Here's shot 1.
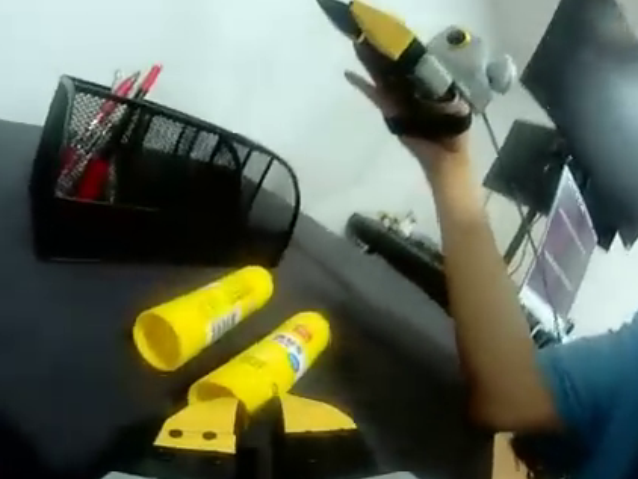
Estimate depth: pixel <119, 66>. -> 40.5 cm
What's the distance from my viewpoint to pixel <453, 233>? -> 29.9 cm
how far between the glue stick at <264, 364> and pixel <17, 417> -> 10.5 cm
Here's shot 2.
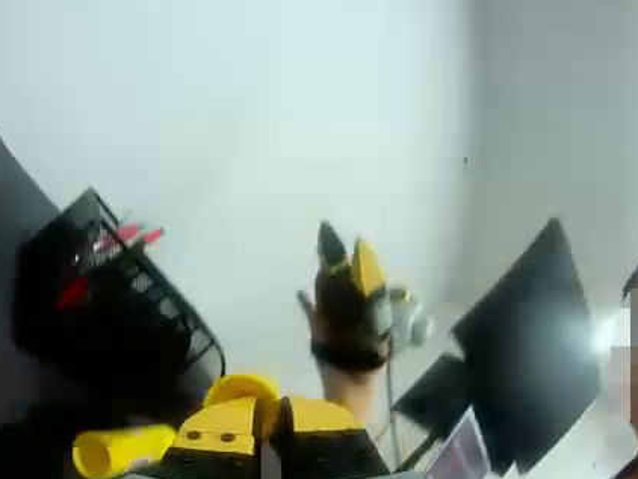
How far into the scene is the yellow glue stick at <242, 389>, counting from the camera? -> 10.9 cm
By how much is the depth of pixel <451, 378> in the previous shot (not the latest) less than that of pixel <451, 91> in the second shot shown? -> 92.6 cm
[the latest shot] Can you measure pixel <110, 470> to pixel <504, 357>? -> 69.2 cm
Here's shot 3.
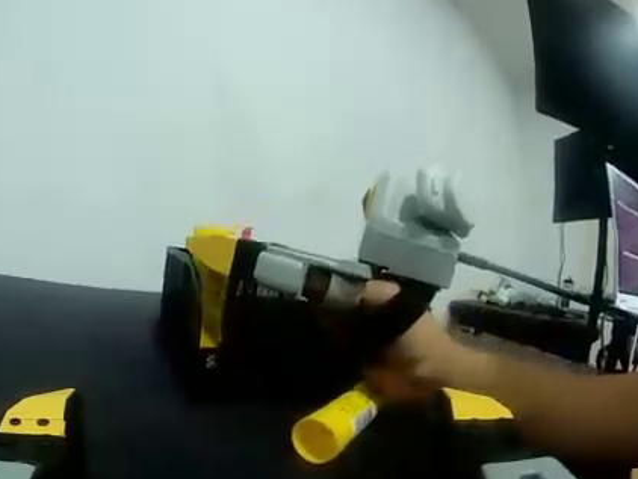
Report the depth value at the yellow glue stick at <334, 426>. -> 15.0 cm
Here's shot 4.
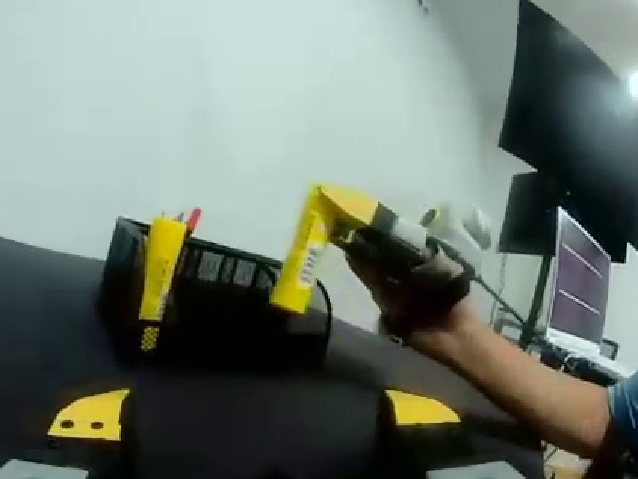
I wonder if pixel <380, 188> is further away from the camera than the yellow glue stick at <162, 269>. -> yes
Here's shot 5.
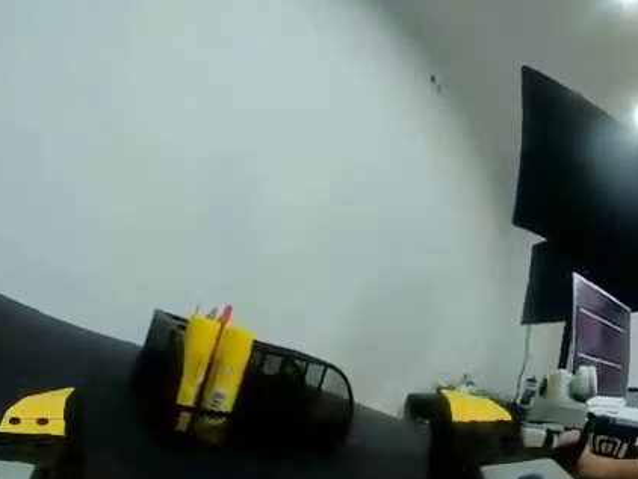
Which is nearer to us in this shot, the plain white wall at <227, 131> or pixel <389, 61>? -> the plain white wall at <227, 131>
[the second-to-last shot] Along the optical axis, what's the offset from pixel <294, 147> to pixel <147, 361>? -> -60.0 cm
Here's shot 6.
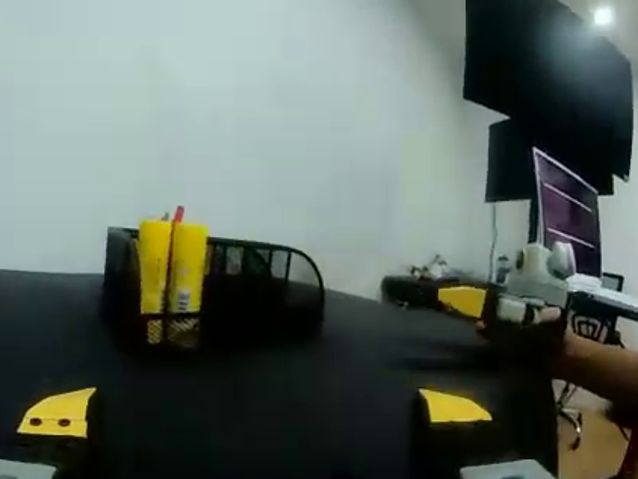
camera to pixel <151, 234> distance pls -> 23.9 cm
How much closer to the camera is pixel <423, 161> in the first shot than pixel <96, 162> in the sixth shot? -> 16.6 cm
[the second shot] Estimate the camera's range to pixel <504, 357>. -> 56.5 cm
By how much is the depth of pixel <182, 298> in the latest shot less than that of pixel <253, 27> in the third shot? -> 38.0 cm
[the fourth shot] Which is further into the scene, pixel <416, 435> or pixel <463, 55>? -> pixel <463, 55>
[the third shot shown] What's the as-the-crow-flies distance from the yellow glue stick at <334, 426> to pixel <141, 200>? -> 51.7 cm
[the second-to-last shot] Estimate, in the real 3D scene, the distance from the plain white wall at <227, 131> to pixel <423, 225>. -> 90.6 cm
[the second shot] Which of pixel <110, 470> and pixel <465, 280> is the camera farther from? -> pixel <465, 280>
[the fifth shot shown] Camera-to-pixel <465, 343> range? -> 166.7 cm
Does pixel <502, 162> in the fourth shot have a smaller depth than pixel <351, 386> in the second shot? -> no
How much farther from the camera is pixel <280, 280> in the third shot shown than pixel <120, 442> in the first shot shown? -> 11.1 cm
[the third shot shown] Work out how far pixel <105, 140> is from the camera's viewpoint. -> 45.6 cm
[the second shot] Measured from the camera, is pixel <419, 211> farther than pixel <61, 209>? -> yes
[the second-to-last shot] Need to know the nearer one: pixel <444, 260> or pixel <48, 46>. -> pixel <48, 46>
